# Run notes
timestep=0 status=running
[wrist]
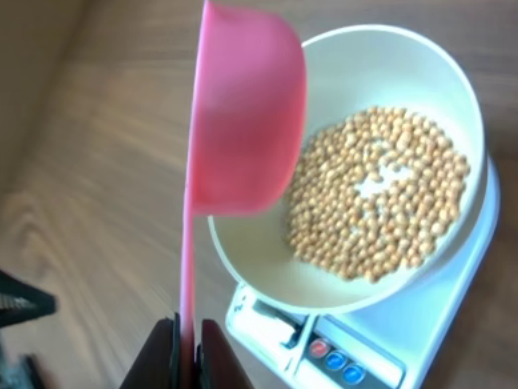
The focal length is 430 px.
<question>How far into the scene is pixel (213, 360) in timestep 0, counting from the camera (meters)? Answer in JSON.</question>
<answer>{"result_m": 0.073}</answer>
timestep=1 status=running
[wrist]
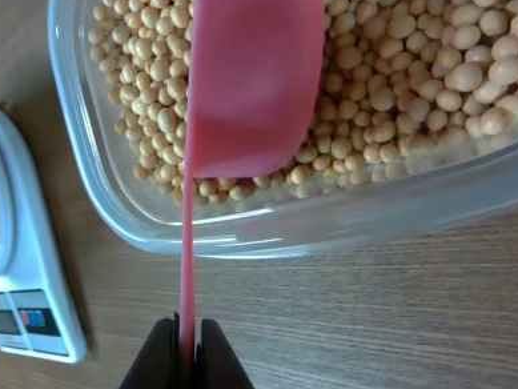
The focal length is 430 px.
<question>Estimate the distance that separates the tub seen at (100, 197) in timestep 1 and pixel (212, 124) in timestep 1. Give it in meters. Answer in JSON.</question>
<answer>{"result_m": 0.061}</answer>
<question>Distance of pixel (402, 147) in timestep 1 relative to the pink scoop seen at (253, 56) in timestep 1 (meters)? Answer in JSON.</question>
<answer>{"result_m": 0.047}</answer>
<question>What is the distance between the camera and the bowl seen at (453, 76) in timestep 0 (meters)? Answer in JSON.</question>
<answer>{"result_m": 0.221}</answer>
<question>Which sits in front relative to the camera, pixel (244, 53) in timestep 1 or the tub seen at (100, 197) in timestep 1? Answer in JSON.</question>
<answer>{"result": "pixel (244, 53) in timestep 1"}</answer>
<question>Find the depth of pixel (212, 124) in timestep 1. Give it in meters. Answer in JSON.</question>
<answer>{"result_m": 0.113}</answer>
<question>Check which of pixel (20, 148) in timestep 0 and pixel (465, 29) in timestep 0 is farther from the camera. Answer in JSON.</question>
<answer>{"result": "pixel (20, 148) in timestep 0"}</answer>
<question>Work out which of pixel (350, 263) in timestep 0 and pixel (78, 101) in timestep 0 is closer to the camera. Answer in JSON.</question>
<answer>{"result": "pixel (350, 263) in timestep 0"}</answer>
